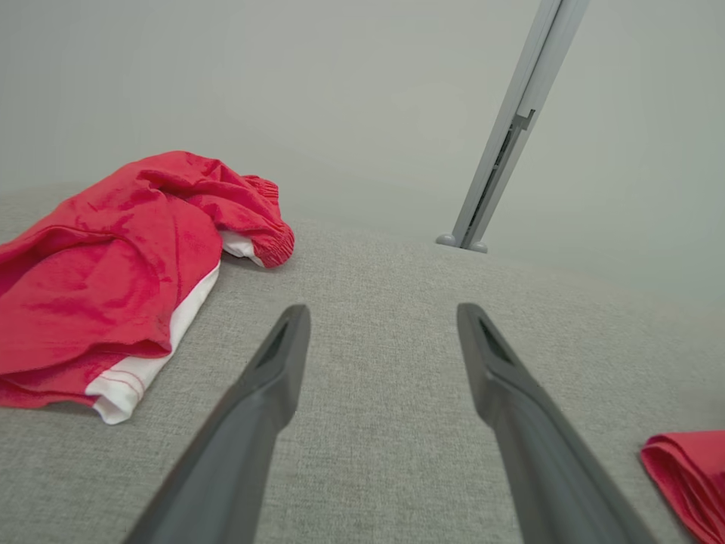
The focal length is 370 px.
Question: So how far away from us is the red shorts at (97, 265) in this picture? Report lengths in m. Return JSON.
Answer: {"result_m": 0.211}

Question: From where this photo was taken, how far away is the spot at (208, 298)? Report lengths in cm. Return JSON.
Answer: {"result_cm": 24.7}

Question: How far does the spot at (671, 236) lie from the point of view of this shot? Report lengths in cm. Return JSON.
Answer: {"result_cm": 75.5}

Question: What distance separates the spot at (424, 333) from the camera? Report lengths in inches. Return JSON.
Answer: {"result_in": 10.1}

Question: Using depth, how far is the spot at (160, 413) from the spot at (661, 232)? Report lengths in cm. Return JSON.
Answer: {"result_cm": 95.2}

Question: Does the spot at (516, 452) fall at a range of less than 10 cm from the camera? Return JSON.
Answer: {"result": true}

